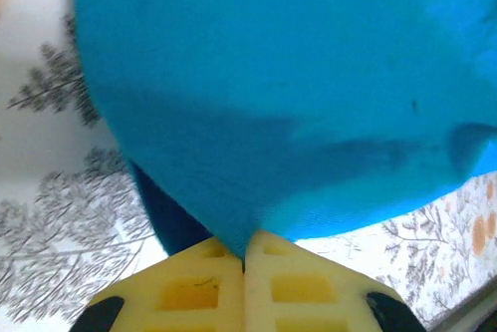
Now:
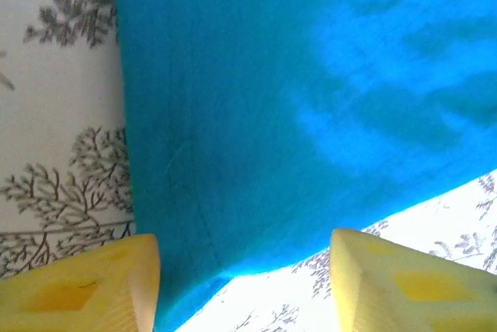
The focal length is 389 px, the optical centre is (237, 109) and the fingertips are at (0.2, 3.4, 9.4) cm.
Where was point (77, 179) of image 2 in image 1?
[40, 214]
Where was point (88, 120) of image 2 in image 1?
[51, 166]
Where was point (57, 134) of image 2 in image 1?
[26, 177]
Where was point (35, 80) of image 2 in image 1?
[14, 135]
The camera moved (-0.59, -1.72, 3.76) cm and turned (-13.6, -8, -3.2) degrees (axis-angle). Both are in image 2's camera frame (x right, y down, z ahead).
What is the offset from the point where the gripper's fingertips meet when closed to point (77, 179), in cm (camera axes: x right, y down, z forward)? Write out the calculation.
Same point in image 1: (40, 214)
Lens distortion: small
Without the rotation = (40, 214) rotated by (13.6, 8, 3.2) degrees = (106, 107)
Parallax in y = 107 - 179 = -72 px
Pixels from centre = 107 - 109 = -2 px
Depth = (focal length · move down - pixels from centre · move ahead) / parallax = (389 · (-1.72) - (-2) · 3.76) / (-72) = (-669.08 - (-7.52)) / (-72) = -661.56 / (-72) = 9.2 cm
Right of the camera = (x - centre x) · depth / focal length = (77 - 237) · 9.2 / 389 = -3.8 cm
Down from the camera = (y - centre y) · depth / focal length = (179 - 109) · 9.2 / 389 = 1.7 cm
From the fingertips = (right, down, depth) - fingertips = (-3.8, 1.7, 9.2) - (0.2, 3.4, 9.4) = (-4.0, -1.7, -0.2) cm
If I closed now, would that point be between the fingertips? maybe
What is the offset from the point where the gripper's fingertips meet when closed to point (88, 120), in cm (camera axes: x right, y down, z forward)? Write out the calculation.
Same point in image 1: (51, 166)
Lens distortion: small
Without the rotation = (51, 166) rotated by (13.6, 8, 3.2) degrees = (114, 64)
Parallax in y = 64 - 120 = -56 px
Pixels from centre = 64 - 109 = -45 px
Depth = (focal length · move down - pixels from centre · move ahead) / parallax = (389 · (-1.72) - (-45) · 3.76) / (-56) = (-669.08 - (-169.2)) / (-56) = -499.88 / (-56) = 8.9 cm
Right of the camera = (x - centre x) · depth / focal length = (88 - 237) · 8.9 / 389 = -3.4 cm
Down from the camera = (y - centre y) · depth / focal length = (120 - 109) · 8.9 / 389 = 0.3 cm
From the fingertips = (right, down, depth) - fingertips = (-3.4, 0.3, 8.9) - (0.2, 3.4, 9.4) = (-3.6, -3.1, -0.5) cm
If I closed now, would that point be between the fingertips? no
